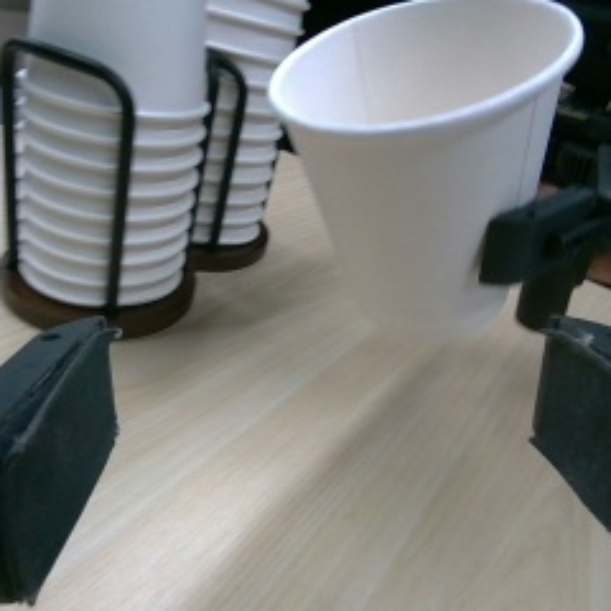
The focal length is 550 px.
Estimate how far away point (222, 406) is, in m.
0.256
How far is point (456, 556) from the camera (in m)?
0.213
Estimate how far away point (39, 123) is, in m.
0.237
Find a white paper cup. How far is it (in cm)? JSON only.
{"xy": [416, 92], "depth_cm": 19.6}
